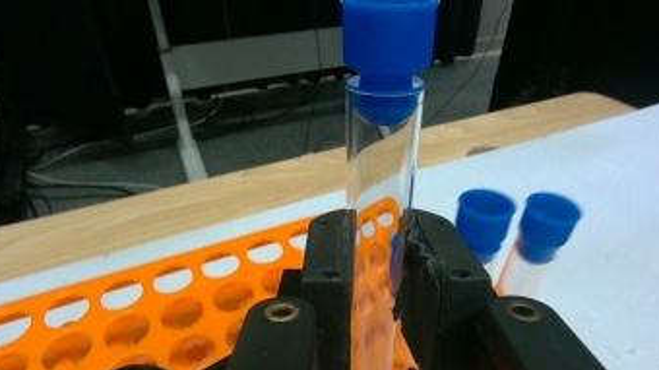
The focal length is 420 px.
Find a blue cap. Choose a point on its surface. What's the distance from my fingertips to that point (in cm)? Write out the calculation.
Where the fingertips would meet: at (373, 261), depth ≈ 11.4 cm
Blue cap: at (553, 214), depth ≈ 12.9 cm
Forward = object depth - fingertip depth = 12.9 - 11.4 = 1.5 cm
Right of the fingertips ≈ 5.7 cm
Down from the fingertips ≈ -1.3 cm
Distance = sqrt(forward^2 + right^2 + down^2) = sqrt(1.5^2 + 5.7^2 + (-1.3)^2) = 6.0 cm
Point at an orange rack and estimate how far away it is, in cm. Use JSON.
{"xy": [18, 355], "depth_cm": 16.5}
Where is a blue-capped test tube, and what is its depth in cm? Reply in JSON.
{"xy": [386, 24], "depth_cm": 5.6}
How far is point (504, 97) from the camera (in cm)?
143.0
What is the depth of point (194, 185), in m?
0.380
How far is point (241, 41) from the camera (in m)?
1.520
